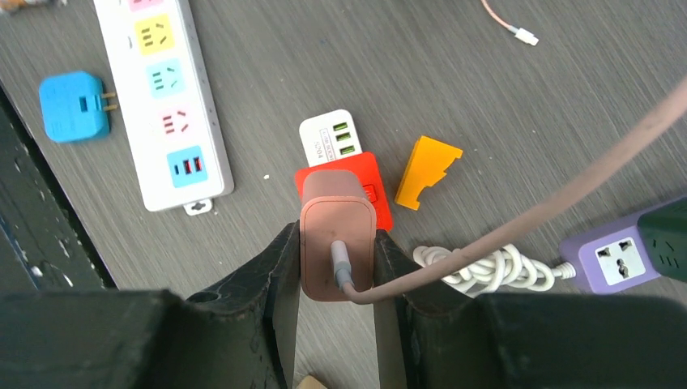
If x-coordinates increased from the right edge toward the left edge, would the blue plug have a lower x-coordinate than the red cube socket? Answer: No.
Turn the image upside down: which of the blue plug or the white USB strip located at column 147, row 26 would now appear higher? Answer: The blue plug.
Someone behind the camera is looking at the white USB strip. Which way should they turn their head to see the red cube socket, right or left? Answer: Right.
